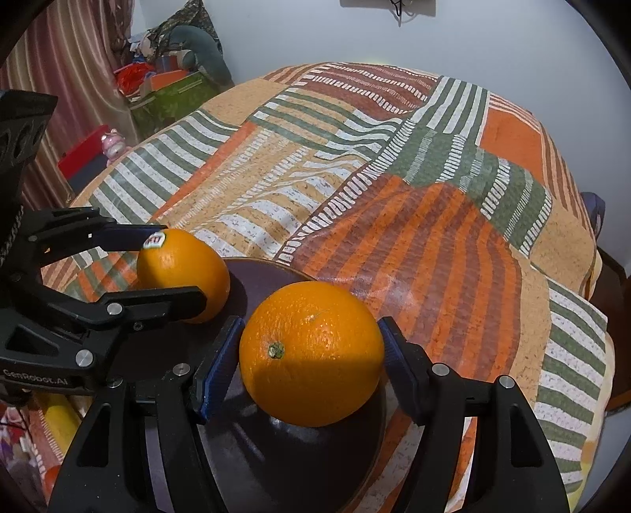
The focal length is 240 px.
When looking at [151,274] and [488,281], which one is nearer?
[151,274]

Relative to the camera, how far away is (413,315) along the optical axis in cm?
13.9

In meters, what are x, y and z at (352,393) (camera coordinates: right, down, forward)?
(0.016, 0.049, 0.081)

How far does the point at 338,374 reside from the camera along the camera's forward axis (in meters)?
0.081

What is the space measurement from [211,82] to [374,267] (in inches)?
61.04

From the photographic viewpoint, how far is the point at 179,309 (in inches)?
4.05

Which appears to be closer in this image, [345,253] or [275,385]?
[275,385]

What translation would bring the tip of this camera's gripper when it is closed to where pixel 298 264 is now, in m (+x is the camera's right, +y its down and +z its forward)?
(-0.008, -0.034, 0.044)

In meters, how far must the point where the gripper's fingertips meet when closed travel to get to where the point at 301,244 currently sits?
0.074

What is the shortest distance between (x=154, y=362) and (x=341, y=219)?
0.590 feet

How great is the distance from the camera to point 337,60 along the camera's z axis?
85.9cm

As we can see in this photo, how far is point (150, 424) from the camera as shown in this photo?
109 mm

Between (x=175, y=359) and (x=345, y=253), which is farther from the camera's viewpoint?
(x=345, y=253)

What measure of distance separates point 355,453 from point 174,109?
4.972ft

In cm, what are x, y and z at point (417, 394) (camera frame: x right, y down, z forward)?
(3.5, 4.3, 6.4)

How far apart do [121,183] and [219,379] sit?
318 mm

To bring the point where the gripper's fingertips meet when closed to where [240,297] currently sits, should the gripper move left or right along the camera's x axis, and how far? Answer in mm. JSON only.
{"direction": "left", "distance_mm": 47}

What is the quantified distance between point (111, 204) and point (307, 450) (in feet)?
1.132

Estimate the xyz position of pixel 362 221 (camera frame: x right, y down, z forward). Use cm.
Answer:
(4.2, -3.1, 18.6)

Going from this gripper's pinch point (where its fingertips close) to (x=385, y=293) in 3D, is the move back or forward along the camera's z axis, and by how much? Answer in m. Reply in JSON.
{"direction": "forward", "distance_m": 0.021}

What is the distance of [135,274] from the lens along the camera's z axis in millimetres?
195

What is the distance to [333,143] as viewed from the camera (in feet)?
0.922

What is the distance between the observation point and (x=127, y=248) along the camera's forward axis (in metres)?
0.131

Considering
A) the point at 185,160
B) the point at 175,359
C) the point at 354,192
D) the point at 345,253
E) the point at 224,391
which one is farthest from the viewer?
the point at 185,160

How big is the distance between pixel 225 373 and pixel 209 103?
393mm

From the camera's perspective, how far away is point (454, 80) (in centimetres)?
31.4

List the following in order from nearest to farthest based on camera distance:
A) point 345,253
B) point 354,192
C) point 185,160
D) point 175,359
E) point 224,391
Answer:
point 224,391 → point 175,359 → point 345,253 → point 354,192 → point 185,160
